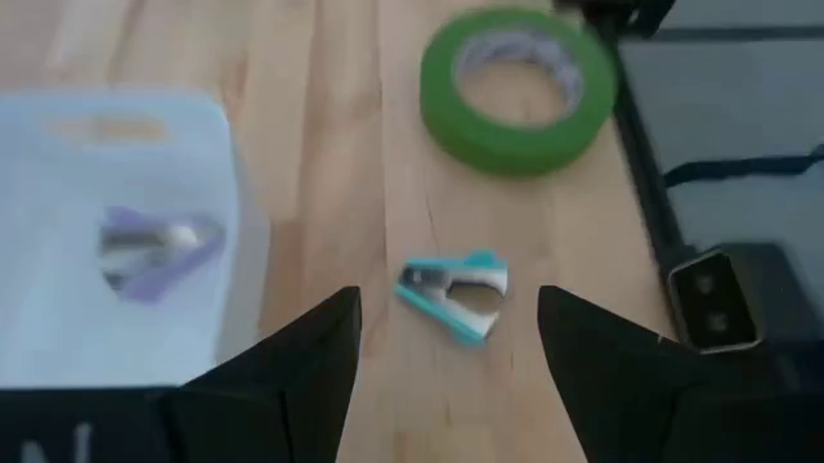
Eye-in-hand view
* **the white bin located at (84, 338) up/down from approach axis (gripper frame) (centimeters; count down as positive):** 6.4
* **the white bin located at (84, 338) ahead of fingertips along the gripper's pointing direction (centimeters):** 7.9
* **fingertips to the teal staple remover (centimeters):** 10.6
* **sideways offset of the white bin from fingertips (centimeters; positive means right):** -17.6
